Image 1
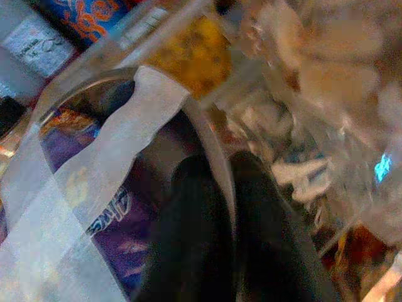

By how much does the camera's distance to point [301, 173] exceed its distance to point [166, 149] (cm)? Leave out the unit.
8
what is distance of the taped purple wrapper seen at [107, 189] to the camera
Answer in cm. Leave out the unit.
10
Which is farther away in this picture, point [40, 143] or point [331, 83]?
point [40, 143]
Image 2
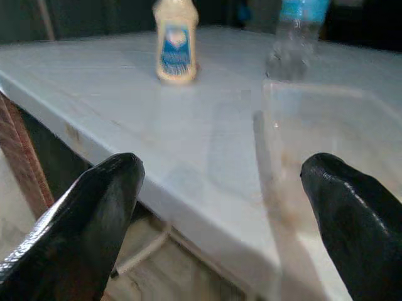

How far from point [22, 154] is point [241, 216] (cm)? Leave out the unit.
67
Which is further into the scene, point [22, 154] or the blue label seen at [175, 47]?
point [22, 154]
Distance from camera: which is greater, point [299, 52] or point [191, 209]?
point [299, 52]
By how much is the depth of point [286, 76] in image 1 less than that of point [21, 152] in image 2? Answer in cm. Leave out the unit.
52
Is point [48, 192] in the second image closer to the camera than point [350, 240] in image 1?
no
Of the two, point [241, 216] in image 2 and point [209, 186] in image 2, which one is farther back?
point [209, 186] in image 2
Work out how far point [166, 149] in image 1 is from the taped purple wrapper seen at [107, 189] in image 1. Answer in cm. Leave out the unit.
3
